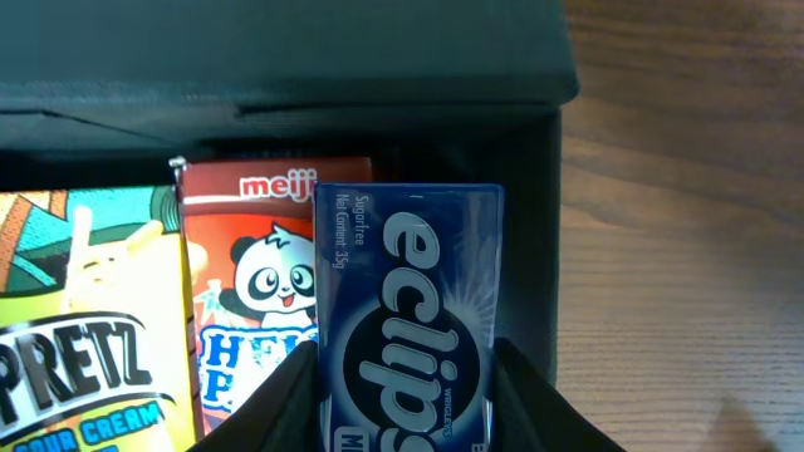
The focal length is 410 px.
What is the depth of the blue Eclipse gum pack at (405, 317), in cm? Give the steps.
Actual size ≈ 3.4 cm
Edge pixels: (318, 317), (494, 317)
Apparent size = 494 − 318 = 176 px
Depth = focal length × actual size ÷ apparent size = 410 × 3.4 ÷ 176 = 7.9 cm
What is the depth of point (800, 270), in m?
0.192
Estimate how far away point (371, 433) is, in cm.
7.8
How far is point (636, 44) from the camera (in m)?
0.176
